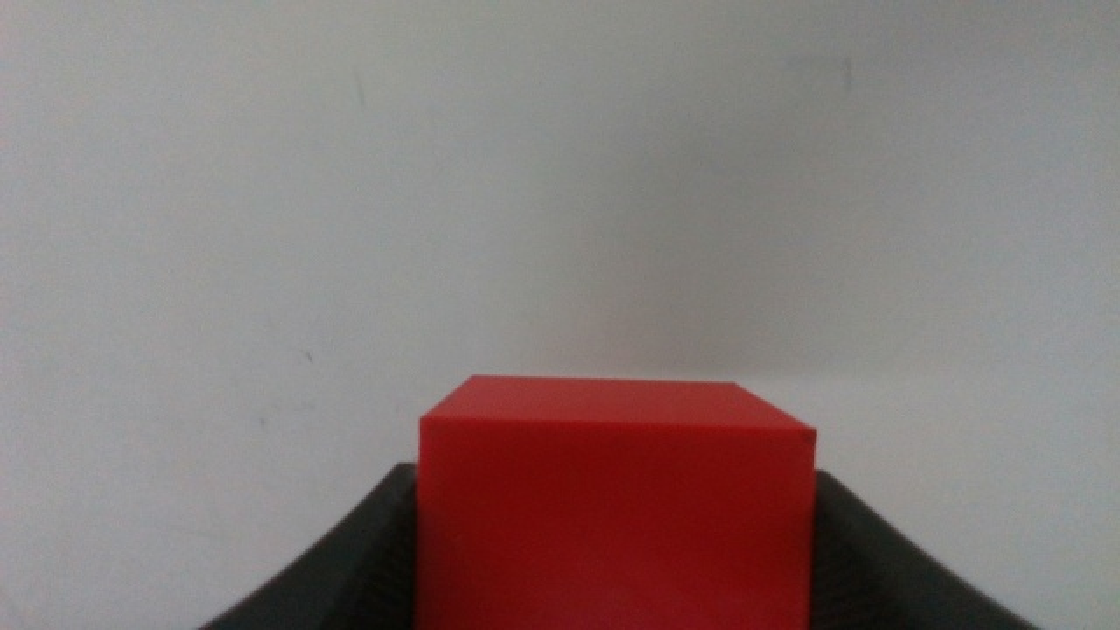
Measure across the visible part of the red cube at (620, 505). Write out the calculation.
True size ~ 5.2 cm
Edges: (417, 502), (810, 508)
Size in pixels = sqrt((810 - 417)**2 + (508 - 502)**2) = 393 px
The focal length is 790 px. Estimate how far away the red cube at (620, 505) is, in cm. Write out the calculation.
Depth = focal length * true size / size in pixels = 790 * 5.2 / 393 = 10.5 cm
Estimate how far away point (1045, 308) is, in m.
0.189
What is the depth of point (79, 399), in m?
0.204
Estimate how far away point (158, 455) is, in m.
0.204
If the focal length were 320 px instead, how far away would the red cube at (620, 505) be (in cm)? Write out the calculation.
Depth = focal length * true size / size in pixels = 320 * 5.2 / 393 = 4.2 cm
